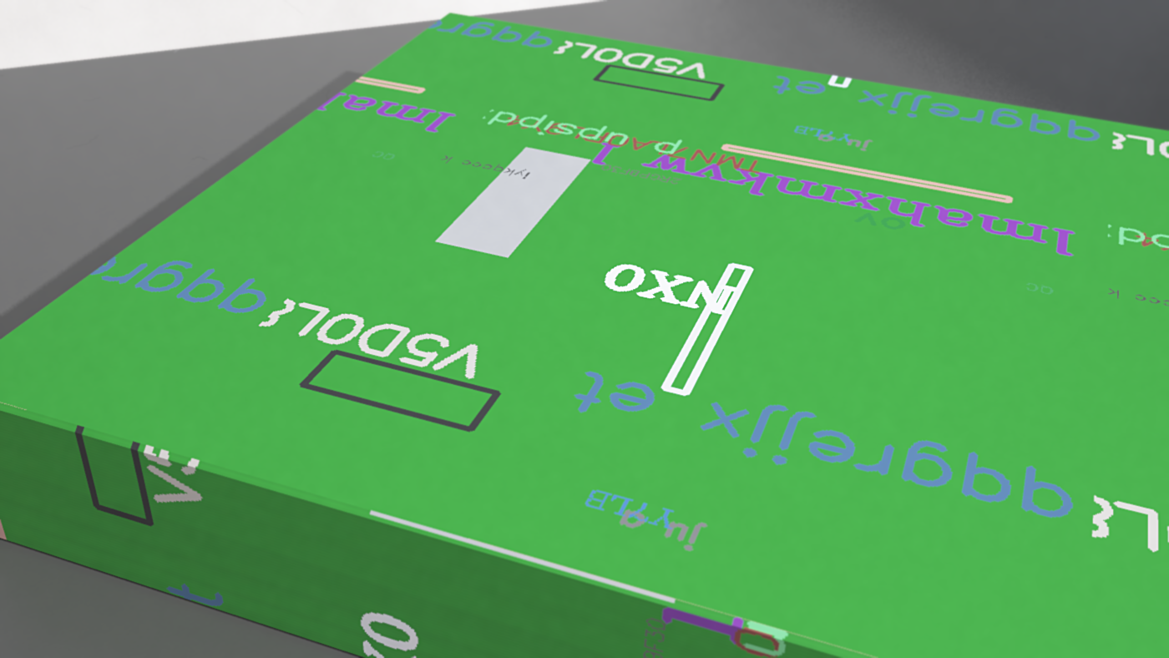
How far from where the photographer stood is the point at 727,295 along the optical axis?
0.218m

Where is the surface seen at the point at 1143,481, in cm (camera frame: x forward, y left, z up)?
(18.0, -8.0, -2.2)

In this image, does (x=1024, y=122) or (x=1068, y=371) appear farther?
(x=1024, y=122)

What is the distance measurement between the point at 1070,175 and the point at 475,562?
16.2cm

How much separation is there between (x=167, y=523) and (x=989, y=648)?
117 mm

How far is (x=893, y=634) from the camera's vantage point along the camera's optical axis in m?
0.154

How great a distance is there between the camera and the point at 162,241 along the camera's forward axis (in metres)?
0.227

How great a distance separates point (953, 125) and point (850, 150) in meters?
0.029

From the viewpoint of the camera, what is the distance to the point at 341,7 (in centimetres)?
50.8

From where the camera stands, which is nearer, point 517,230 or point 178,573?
point 178,573

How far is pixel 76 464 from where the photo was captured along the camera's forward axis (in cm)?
18.7

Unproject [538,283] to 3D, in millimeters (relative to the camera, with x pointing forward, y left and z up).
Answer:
(219, 8, 8)

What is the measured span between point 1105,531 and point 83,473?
147 millimetres

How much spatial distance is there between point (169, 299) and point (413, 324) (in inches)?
1.66

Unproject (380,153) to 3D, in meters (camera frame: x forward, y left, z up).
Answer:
(0.259, 0.042, 0.036)

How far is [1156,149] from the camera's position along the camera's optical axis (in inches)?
10.71

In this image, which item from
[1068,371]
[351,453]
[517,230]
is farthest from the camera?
[517,230]

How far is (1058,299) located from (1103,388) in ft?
0.086

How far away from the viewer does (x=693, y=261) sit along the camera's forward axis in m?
0.227

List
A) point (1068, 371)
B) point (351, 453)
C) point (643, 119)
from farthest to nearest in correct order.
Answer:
point (643, 119) > point (1068, 371) > point (351, 453)

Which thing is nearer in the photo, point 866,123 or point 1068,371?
point 1068,371

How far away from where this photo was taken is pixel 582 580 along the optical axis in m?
0.161

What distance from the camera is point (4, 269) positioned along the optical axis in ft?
0.901
